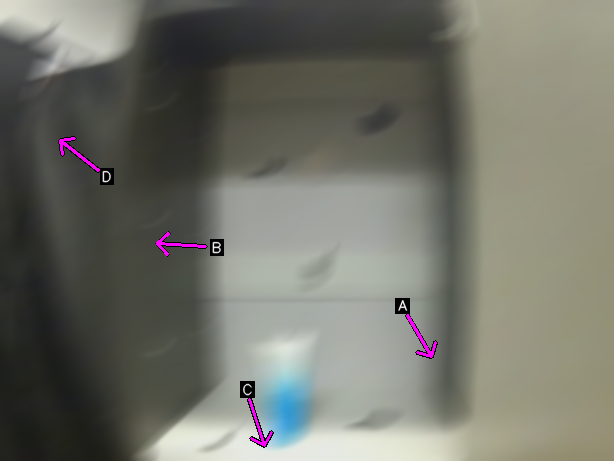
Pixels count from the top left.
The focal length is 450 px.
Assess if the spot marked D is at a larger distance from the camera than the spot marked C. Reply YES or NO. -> YES
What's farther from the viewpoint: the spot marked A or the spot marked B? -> the spot marked A
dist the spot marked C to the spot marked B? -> 27.9 cm
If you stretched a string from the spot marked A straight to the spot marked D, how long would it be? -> 112.1 cm
